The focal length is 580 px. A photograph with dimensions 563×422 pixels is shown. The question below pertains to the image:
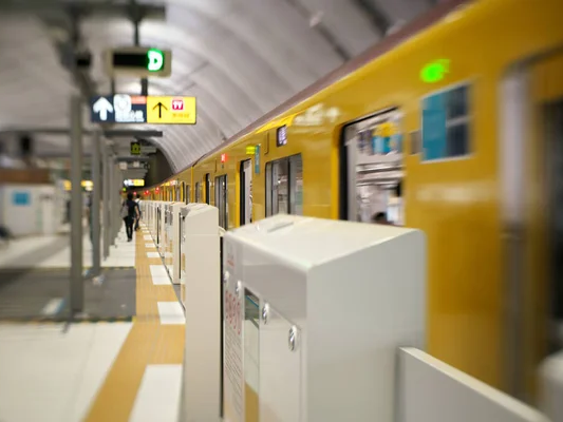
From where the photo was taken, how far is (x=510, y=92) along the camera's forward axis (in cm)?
189

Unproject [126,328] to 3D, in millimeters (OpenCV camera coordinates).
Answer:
(-1736, 1317, 6492)

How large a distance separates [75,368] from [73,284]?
2249 mm

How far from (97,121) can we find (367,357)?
10246 millimetres

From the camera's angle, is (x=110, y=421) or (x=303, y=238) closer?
(x=303, y=238)

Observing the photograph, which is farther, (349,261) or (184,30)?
(184,30)

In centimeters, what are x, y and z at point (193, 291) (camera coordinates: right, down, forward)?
(-55, 51, 363)

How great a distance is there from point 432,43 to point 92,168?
954 cm

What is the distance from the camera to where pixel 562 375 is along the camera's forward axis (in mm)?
664

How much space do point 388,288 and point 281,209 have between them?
4.37 m

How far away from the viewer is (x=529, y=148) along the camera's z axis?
1.83 metres

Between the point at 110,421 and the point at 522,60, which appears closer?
the point at 522,60

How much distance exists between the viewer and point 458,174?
6.99 feet

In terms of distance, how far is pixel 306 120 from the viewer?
432cm

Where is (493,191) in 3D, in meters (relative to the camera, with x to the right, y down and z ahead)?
(0.71, -0.07, 1.93)

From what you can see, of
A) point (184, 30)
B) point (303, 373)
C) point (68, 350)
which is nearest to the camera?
point (303, 373)

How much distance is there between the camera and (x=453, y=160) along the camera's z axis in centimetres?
218

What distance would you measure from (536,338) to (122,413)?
3076 mm

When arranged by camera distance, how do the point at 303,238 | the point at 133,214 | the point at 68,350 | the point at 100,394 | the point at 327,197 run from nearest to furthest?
1. the point at 303,238
2. the point at 327,197
3. the point at 100,394
4. the point at 68,350
5. the point at 133,214

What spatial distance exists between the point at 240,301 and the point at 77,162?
5.78 m

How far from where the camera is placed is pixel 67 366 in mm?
5236

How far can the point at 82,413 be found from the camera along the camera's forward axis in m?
4.09

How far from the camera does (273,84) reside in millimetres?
10290
